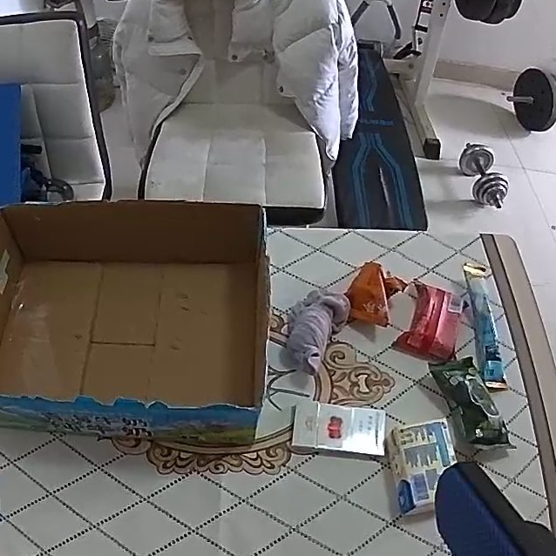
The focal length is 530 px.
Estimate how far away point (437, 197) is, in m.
1.777
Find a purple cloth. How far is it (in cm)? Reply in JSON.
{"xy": [313, 330], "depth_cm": 60.9}
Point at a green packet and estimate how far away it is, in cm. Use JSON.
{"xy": [470, 402], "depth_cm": 56.0}
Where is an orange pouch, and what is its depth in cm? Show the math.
Location: (372, 295)
Edge pixels: (360, 323), (385, 270)
Size in pixels = sqrt((385 - 360)**2 + (323 - 270)**2) = 59 px
Physical size ~ 7.4 cm
Depth = focal length * physical size / size in pixels = 530 * 7.4 / 59 = 66.5 cm
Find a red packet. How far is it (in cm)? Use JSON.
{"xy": [429, 319], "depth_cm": 62.8}
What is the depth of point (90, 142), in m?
1.152
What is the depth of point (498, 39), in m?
2.005
